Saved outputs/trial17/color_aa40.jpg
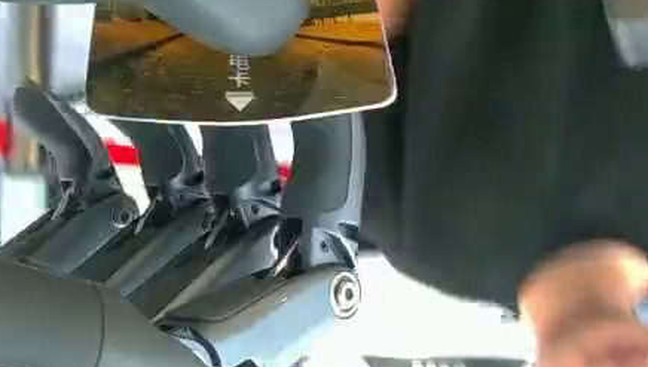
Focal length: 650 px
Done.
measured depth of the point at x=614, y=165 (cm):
62.7
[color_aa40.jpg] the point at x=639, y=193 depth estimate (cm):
62.8
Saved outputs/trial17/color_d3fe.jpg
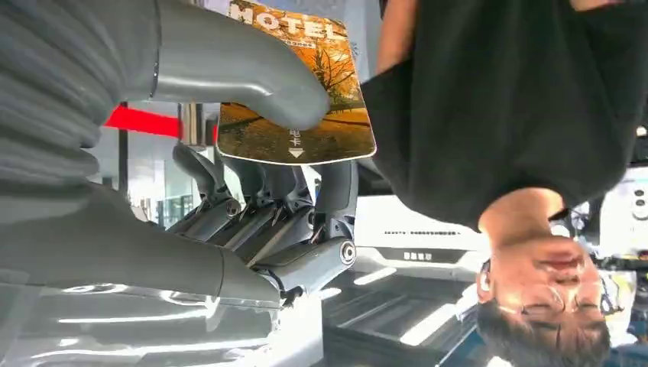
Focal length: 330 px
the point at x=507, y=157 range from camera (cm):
52.5
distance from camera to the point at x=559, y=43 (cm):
48.6
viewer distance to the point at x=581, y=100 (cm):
49.3
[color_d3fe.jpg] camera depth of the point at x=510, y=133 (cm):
51.8
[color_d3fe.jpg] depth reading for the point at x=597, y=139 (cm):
50.0
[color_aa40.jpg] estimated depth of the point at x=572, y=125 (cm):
63.0
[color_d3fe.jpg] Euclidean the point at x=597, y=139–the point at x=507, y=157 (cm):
13.0
